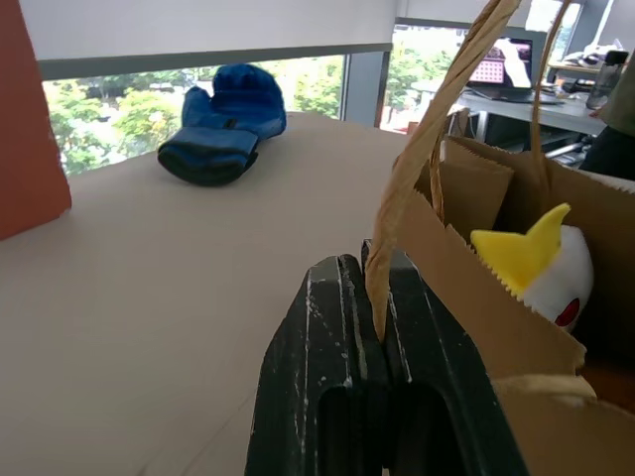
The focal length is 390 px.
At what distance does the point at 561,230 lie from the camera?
0.233m

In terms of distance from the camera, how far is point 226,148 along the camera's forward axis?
500mm

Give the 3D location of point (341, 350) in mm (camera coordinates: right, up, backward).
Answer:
(4, -17, -59)

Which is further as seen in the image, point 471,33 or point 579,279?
point 579,279

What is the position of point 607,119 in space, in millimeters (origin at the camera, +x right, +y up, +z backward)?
(712, 289, -943)

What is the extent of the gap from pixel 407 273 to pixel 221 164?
0.448m

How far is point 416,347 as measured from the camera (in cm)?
5.9

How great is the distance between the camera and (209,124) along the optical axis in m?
0.589

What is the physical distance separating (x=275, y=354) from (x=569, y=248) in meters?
0.231

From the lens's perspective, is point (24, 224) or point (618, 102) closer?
point (24, 224)

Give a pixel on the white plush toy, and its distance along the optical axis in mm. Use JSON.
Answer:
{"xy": [551, 272], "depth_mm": 225}

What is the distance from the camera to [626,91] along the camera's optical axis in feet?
3.000

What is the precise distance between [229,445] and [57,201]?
0.346 meters

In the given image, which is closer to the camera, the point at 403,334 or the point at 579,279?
the point at 403,334

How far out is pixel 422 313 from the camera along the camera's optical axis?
6.5 centimetres

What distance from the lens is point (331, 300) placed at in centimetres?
6.7

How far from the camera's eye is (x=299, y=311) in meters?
0.066
